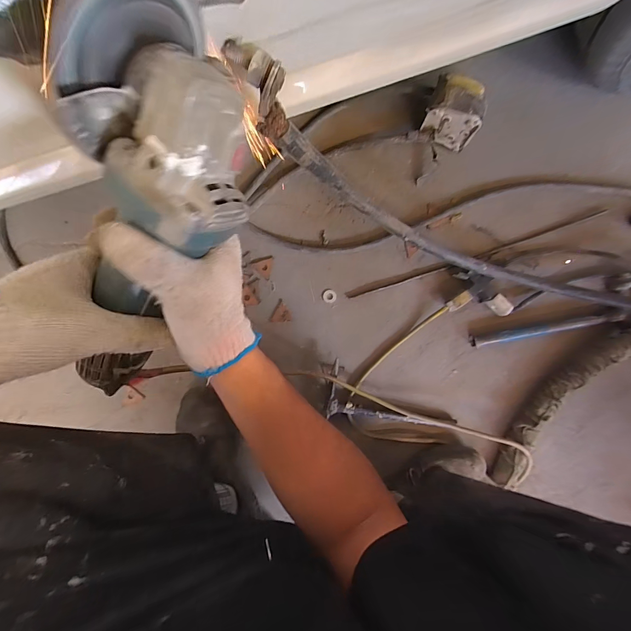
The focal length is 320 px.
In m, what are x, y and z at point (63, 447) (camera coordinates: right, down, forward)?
(-0.195, 0.102, 0.248)

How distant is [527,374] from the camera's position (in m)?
0.608

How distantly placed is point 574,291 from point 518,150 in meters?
0.542

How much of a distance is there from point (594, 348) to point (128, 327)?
80.8 centimetres

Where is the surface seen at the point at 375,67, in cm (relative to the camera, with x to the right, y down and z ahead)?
(5.8, -24.0, 31.1)

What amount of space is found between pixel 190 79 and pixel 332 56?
19.4 centimetres

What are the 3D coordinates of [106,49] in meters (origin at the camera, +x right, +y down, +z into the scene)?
(-0.101, -0.128, 0.155)

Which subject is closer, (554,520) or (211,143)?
(211,143)

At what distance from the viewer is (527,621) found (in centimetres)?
21.4

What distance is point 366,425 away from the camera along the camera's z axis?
590mm

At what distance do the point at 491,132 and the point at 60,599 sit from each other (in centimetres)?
129.7

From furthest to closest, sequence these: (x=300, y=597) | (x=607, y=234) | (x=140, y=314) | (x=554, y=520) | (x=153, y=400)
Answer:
(x=607, y=234) → (x=153, y=400) → (x=300, y=597) → (x=554, y=520) → (x=140, y=314)

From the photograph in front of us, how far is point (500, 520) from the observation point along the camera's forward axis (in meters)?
0.262

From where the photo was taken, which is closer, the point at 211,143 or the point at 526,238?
the point at 211,143

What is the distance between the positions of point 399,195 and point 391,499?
48.4 centimetres

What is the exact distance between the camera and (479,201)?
569mm

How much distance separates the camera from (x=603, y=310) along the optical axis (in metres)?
0.646

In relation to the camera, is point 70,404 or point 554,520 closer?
point 554,520

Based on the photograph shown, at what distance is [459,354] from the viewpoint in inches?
23.56

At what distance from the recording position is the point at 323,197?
1.885 ft

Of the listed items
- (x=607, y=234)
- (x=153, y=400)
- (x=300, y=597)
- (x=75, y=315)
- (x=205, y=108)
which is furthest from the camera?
(x=607, y=234)

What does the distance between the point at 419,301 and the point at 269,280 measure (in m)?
0.274

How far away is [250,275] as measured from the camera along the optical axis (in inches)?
22.41
